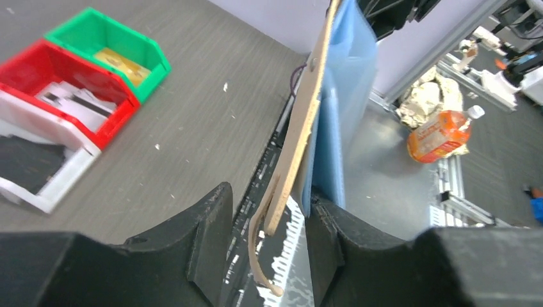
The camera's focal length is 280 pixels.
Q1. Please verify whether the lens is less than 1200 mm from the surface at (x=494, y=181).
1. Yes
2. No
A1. 2

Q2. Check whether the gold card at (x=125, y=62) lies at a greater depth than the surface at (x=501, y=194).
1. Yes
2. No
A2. 2

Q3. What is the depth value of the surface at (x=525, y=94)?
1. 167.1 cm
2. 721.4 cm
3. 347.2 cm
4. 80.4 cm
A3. 3

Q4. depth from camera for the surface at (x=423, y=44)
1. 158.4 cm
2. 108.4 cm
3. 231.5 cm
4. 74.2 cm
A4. 4

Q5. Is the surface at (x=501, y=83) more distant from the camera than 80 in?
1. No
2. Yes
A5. 1

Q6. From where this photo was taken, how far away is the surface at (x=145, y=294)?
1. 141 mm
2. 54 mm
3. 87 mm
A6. 2

